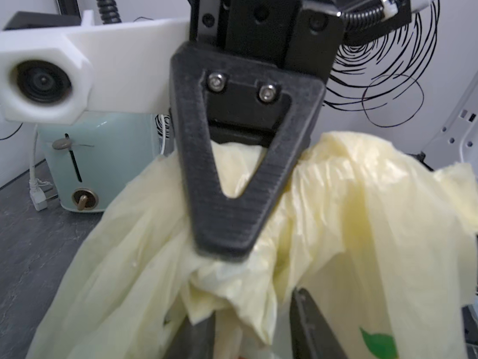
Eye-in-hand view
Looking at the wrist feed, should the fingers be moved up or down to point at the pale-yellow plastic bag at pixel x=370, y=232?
up
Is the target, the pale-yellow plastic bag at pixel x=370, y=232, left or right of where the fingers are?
right
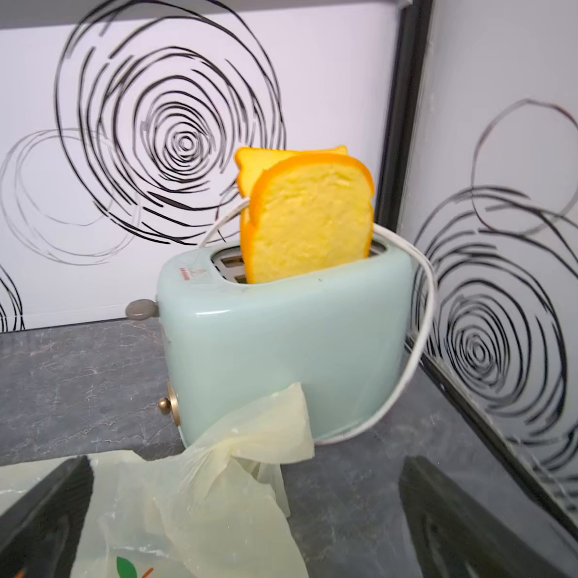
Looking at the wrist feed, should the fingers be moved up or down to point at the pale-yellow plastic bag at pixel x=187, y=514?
down
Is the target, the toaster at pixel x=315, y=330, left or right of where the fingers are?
right
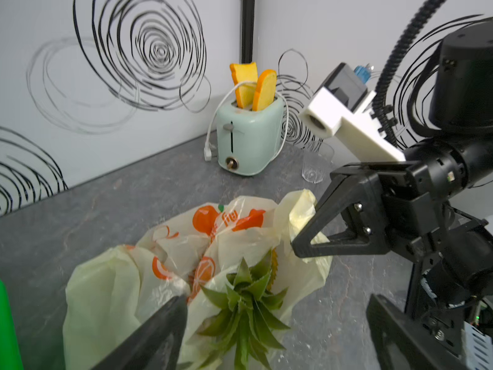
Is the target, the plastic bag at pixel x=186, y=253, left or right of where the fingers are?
left
